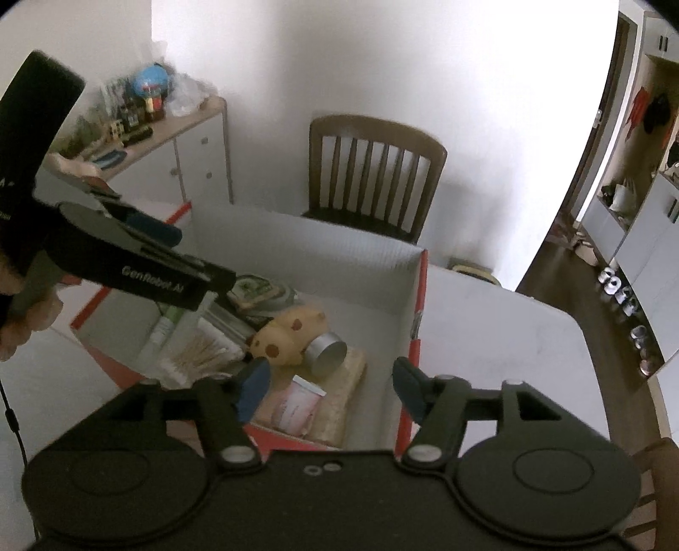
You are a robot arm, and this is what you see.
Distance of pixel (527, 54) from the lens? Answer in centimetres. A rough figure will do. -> Looks like 61 cm.
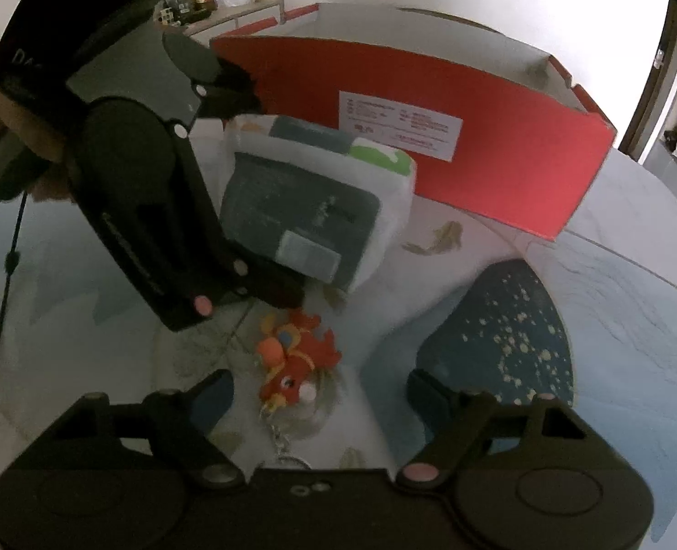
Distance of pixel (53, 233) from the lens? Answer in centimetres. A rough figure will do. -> Looks like 22 cm.
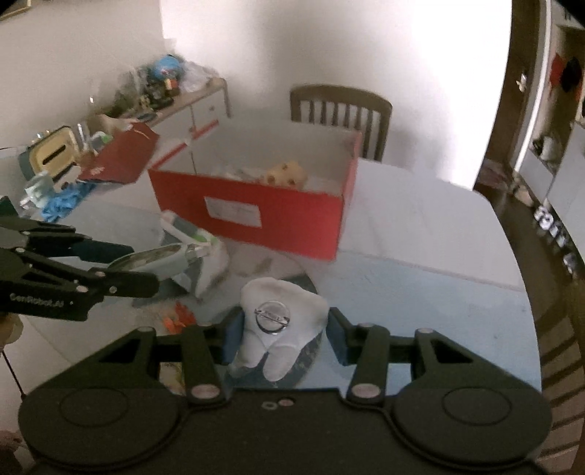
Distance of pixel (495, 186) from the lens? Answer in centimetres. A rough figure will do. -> Looks like 190 cm.
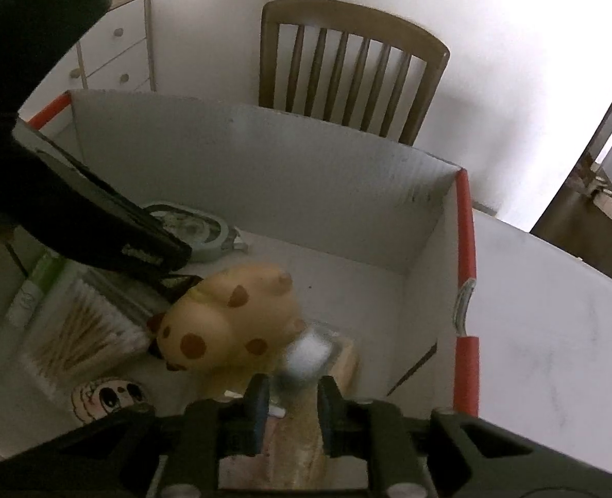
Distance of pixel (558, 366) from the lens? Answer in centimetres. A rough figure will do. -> Looks like 26 cm.
